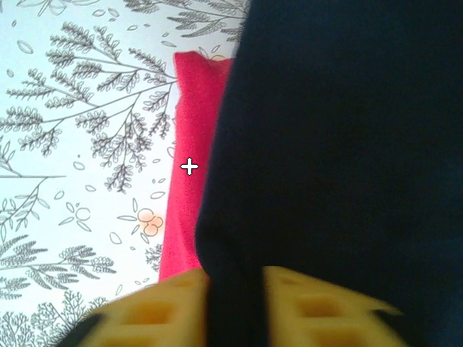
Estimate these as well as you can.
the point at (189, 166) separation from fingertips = 5.5 centimetres
